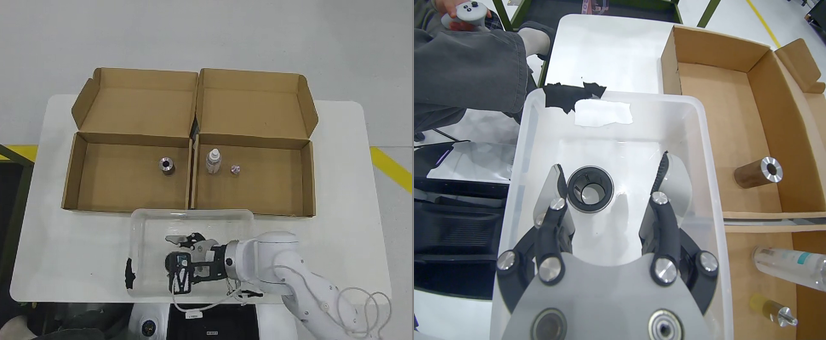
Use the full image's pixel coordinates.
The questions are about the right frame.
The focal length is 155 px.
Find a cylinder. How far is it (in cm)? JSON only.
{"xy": [758, 173], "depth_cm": 20.8}
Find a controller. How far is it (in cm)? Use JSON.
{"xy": [462, 15], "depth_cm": 29.5}
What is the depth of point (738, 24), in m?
1.466
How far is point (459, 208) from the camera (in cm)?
46.4
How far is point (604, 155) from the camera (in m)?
0.251
